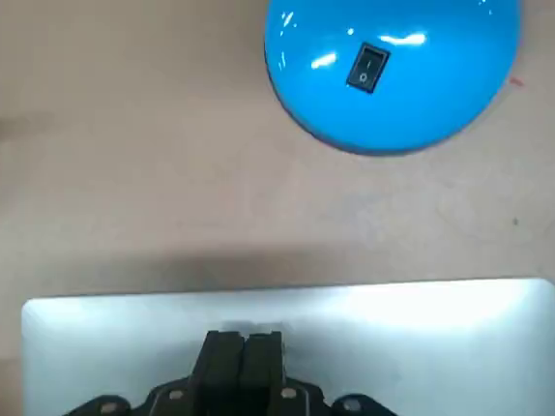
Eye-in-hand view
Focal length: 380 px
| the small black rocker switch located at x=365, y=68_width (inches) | 0.6 |
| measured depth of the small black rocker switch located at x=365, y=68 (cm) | 18.4 |
